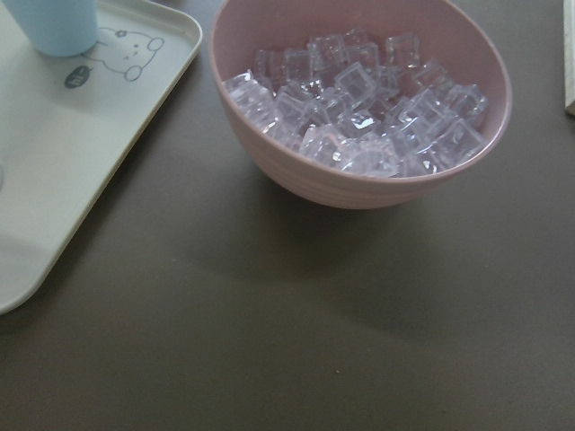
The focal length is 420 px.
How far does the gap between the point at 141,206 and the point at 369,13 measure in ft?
0.75

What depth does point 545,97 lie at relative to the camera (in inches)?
16.89

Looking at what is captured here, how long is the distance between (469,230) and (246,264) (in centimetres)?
18.5

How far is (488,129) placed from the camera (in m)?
0.27

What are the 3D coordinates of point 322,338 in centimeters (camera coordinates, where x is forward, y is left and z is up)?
(27.3, -2.3, -7.8)

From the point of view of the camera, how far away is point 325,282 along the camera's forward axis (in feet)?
0.97

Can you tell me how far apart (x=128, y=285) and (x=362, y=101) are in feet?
0.70

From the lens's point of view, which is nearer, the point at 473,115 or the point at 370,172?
the point at 370,172

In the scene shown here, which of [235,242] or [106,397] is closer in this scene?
[106,397]

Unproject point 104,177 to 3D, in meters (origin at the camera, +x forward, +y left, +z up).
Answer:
(0.304, 0.133, 0.030)

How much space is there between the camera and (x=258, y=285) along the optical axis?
0.29m

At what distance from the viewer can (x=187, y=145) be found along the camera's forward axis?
0.34 m

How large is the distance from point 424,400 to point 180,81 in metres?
0.32

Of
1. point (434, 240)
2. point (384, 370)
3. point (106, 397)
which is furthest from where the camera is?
point (434, 240)

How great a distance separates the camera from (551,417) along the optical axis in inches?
10.41

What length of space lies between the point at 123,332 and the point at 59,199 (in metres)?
0.11

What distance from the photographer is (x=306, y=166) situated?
0.22 meters

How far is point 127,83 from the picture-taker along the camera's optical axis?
13.81 inches

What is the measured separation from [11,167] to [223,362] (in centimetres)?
20.9

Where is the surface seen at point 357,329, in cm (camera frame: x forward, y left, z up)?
(28.1, -4.6, -7.5)

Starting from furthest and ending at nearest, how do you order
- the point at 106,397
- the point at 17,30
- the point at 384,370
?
1. the point at 17,30
2. the point at 384,370
3. the point at 106,397

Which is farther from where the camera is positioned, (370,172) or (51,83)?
(51,83)

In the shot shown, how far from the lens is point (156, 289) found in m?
0.28
